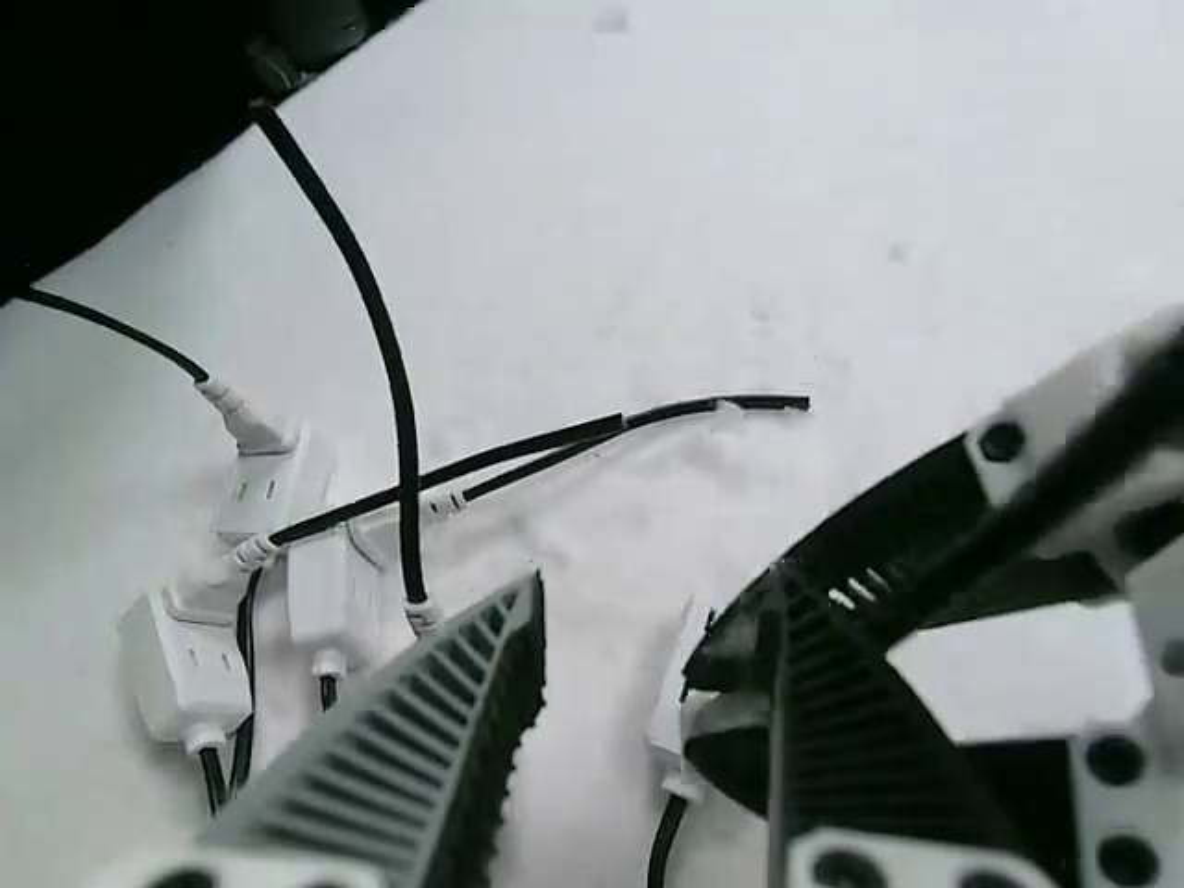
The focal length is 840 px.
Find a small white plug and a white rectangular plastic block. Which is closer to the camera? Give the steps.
Small white plug: at (335, 583), depth: about 25.5 cm
White rectangular plastic block: at (278, 489), depth: about 28.6 cm
Depths: 25.5 < 28.6
Closer to the camera: small white plug
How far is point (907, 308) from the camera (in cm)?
28.3
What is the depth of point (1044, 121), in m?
0.306
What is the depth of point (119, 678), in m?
0.281
